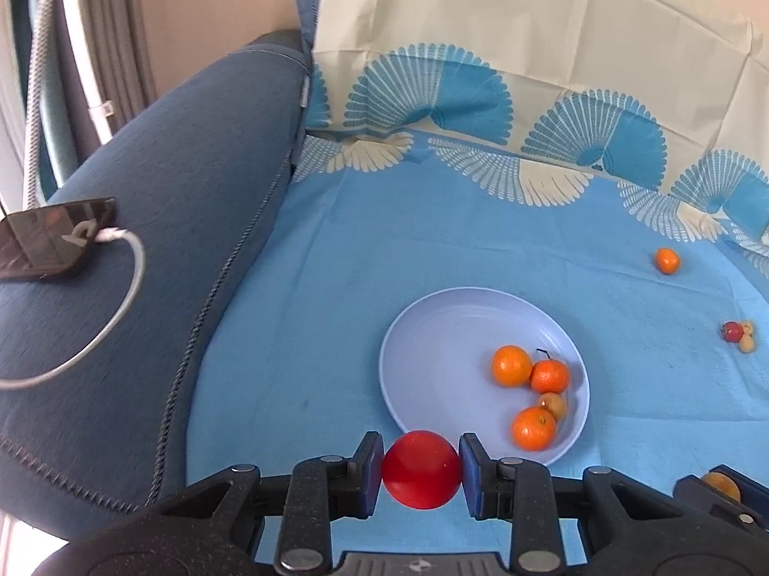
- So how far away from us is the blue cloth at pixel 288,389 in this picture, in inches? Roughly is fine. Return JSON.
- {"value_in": 13}
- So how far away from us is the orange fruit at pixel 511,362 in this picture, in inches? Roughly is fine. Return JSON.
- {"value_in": 14}
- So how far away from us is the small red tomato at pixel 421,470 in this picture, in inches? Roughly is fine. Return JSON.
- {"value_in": 5}
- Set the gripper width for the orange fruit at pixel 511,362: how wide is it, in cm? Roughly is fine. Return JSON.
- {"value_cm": 4}
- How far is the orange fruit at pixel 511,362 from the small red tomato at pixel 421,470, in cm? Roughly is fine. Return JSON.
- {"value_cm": 24}
